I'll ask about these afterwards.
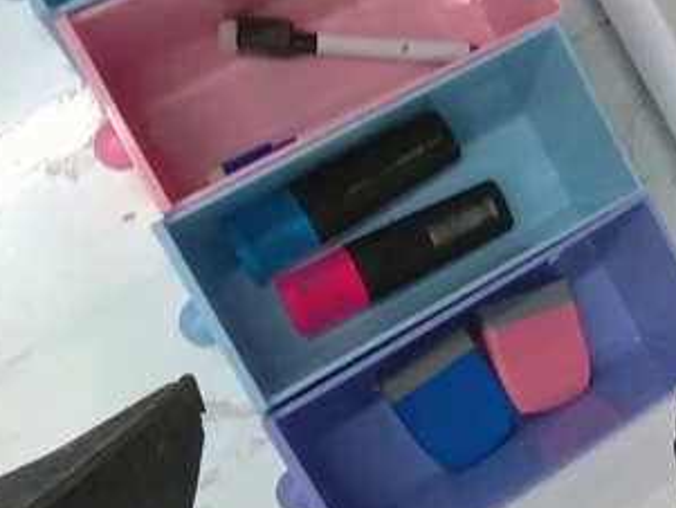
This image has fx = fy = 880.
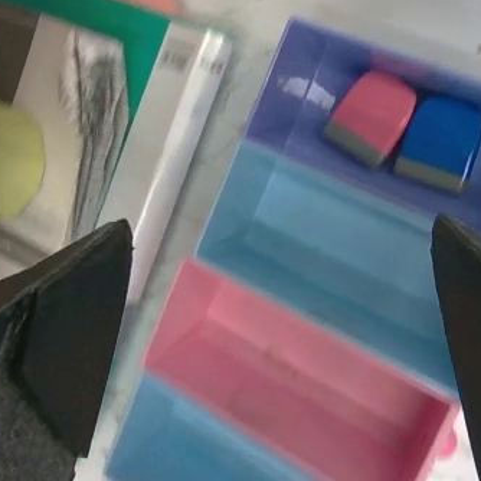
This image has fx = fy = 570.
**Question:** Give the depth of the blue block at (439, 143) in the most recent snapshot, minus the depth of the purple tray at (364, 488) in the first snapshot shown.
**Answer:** -2.0 inches.

